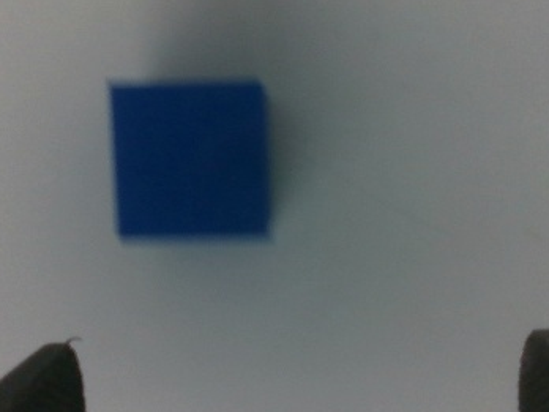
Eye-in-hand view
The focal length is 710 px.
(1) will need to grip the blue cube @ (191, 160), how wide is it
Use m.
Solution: 0.050 metres
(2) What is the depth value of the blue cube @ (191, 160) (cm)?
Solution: 22.5 centimetres
